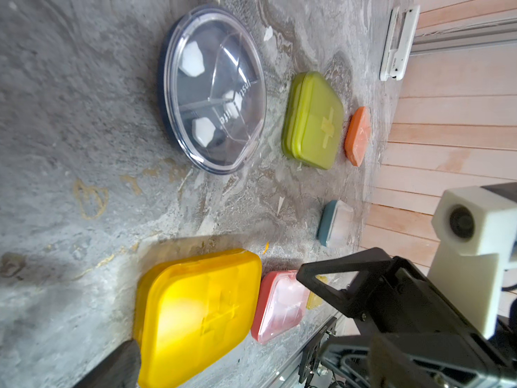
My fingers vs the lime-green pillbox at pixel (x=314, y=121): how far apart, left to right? right 5.4cm
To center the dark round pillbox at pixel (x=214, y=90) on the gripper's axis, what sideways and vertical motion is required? left 2.1cm, up 8.7cm
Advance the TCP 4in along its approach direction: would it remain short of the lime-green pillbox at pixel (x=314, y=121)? yes
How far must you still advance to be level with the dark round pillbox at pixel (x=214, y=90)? 8.1cm
